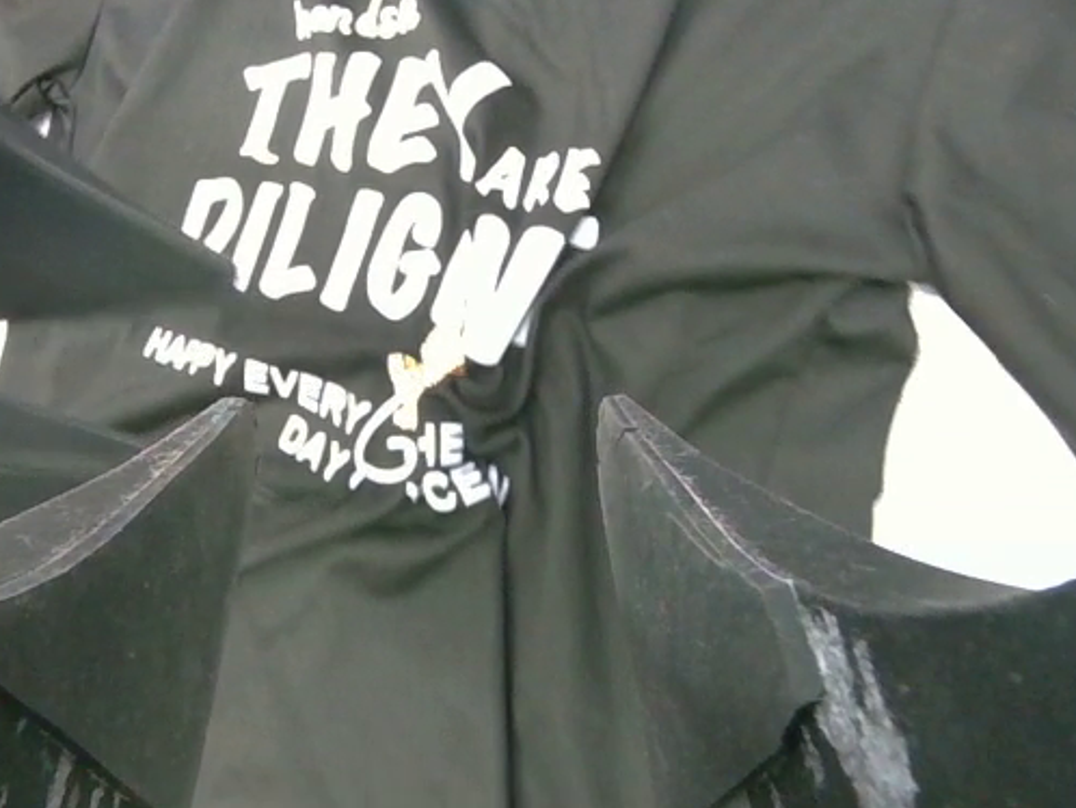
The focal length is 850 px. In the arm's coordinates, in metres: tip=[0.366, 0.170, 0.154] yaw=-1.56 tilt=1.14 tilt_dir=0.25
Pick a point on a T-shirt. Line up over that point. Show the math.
T-shirt: at (560, 96)
Spot straight below the gripper: (635, 448)
Gap right in the picture ≈ -0.019 m
Gap up in the picture ≈ 0.122 m
Picture right, in the arm's axes = (cos(yaw), sin(yaw)) = (cos(-1.56), sin(-1.56)) = (0.011, -1.000)
Picture up, in the arm's axes = (-sin(yaw), cos(yaw)) = (1.000, 0.011)
Move = gap right * picture right + gap up * picture up = -0.019 * (0.011, -1.000) + 0.122 * (1.000, 0.011) = (0.122, 0.020) m
Target = tip + move = (0.366, 0.170) + (0.122, 0.020) = (0.488, 0.190) m
Distance to move = sqrt(0.122^2 + 0.020^2) = 0.124 m
Lined up before the move (within 0.02 m)? 0.124 >= 0.02, so no
